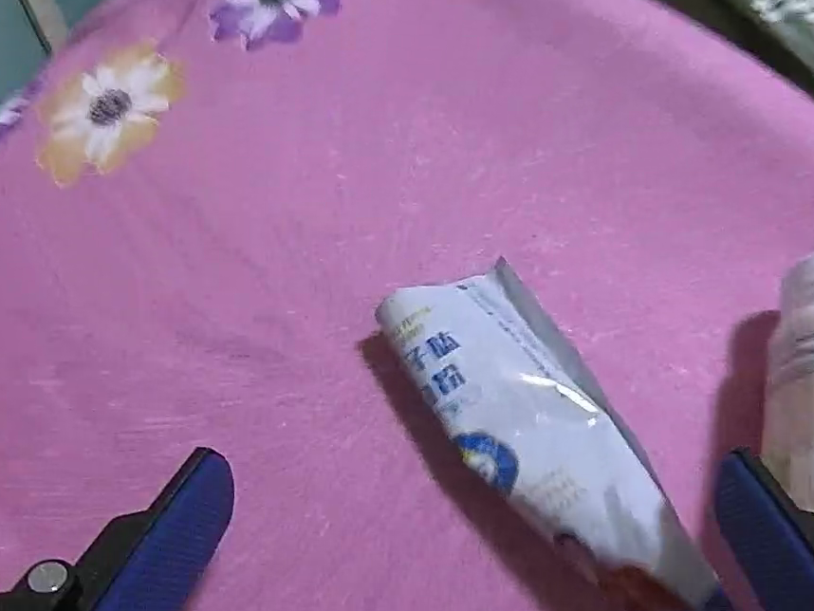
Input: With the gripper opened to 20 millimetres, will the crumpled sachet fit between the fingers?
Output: no
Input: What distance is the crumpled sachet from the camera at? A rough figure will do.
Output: Close to 119 millimetres.
